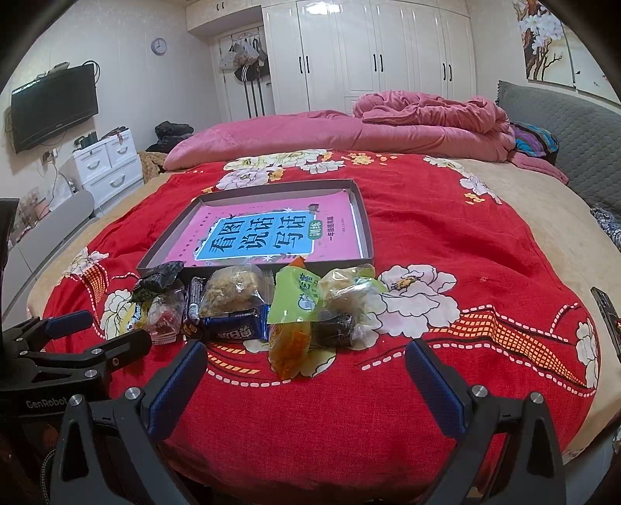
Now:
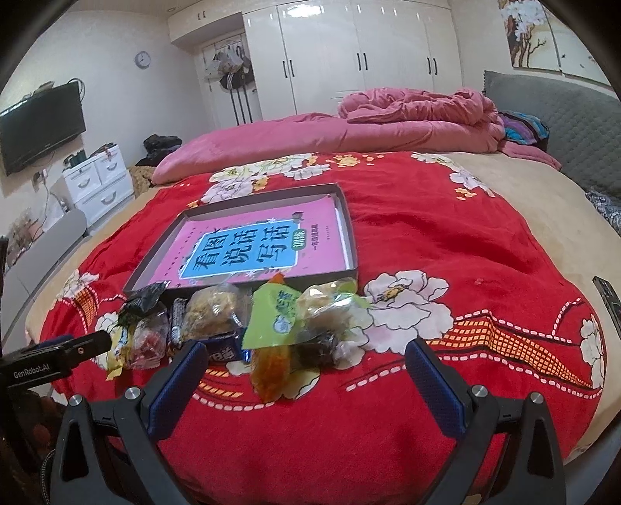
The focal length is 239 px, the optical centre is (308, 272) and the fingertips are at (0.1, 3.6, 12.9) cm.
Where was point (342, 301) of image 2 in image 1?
[362, 285]
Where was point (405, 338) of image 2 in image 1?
[416, 324]
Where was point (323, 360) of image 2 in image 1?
[340, 340]
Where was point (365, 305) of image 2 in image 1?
[381, 291]
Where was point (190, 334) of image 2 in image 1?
[210, 311]
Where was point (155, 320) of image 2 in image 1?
[172, 297]
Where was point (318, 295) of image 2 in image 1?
[339, 277]
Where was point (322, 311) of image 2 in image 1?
[343, 292]
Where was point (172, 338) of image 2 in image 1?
[189, 315]
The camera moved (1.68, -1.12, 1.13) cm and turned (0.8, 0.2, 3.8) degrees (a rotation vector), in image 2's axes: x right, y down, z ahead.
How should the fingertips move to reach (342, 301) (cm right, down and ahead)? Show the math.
In image 1: (362, 285)
Lens distortion: small
With the camera's turn undone = (362, 285) rotated by (-0.8, -0.2, -3.8) degrees = (362, 285)
Parallax in x = 362 − 342 = 20 px
Pixels from centre = 362 − 308 = 54 px
Depth = (focal length × move right − pixels from centre × move ahead) ÷ parallax = (239 × 1.68 − 54 × 1.13) ÷ 20 = (401.52 − 61.02) ÷ 20 = 340.5 ÷ 20 = 17.0 cm
Right of the camera = (x − centre x) × depth ÷ focal length = (342 − 308) × 17.0 ÷ 239 = 2.4 cm
Down from the camera = (y − centre y) × depth ÷ focal length = (301 − 272) × 17.0 ÷ 239 = 2.1 cm
From the fingertips = (right, down, depth) − fingertips = (2.4, 2.1, 17.0) − (0.1, 3.6, 12.9) = (2.3, -1.5, 4.1) cm
Between the fingers? no
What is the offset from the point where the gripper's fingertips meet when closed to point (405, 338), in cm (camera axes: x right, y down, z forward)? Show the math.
In image 1: (416, 324)
Lens distortion: small
With the camera's turn undone = (416, 324) rotated by (-0.8, -0.2, -3.8) degrees = (419, 320)
Parallax in y = 320 − 338 = -18 px
Pixels from centre = 320 − 272 = 48 px
Depth = (focal length × move down − pixels from centre × move ahead) ÷ parallax = (239 × (-1.12) − 48 × 1.13) ÷ (-18) = (-267.68 − 54.24) ÷ (-18) = -321.92 ÷ (-18) = 17.9 cm
Right of the camera ≈ 7.9 cm
Down from the camera ≈ 5.4 cm
From the fingertips = (right, down, depth) − fingertips = (7.9, 5.4, 17.9) − (0.1, 3.6, 12.9) = (7.8, 1.8, 5.0) cm
Between the fingers? no
